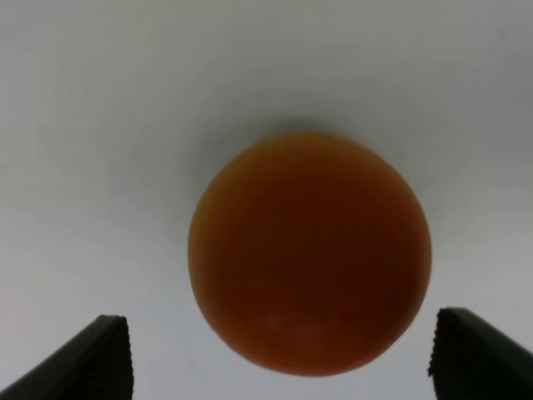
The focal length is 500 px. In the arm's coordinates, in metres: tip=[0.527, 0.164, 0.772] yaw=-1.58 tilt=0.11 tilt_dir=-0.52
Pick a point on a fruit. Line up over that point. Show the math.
Fruit: at (310, 259)
Spot straight below the gripper: (284, 325)
Gap right in the picture ≈ 0.006 m
Gap up in the picture ≈ 0.020 m
Picture right, in the arm's axes = (cos(yaw), sin(yaw)) = (cos(-1.58), sin(-1.58)) = (-0.009, -1.000)
Picture up, in the arm's axes = (-sin(yaw), cos(yaw)) = (1.000, -0.009)
Move = gap right · picture right + gap up · picture up = 0.006 · (-0.009, -1.000) + 0.020 · (1.000, -0.009) = (0.020, -0.006) m
Target = tip + move = (0.527, 0.164) + (0.020, -0.006) = (0.547, 0.158) m
Length of the move = √(0.020² + (-0.006)²) = 0.021 m
Lined up already (within 0.02 m)? 0.021 ≥ 0.02, so no
